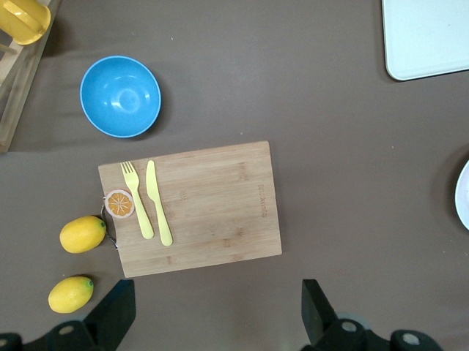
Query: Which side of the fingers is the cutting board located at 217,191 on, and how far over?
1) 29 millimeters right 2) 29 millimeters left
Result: 2
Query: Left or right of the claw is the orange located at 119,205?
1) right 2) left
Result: 2
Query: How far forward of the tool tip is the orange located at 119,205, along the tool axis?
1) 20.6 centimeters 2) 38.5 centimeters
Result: 2
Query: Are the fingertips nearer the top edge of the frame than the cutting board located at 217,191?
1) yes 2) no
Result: 2
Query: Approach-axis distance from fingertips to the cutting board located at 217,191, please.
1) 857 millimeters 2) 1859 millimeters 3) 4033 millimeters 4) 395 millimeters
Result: 4
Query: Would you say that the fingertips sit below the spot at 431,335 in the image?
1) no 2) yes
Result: 1
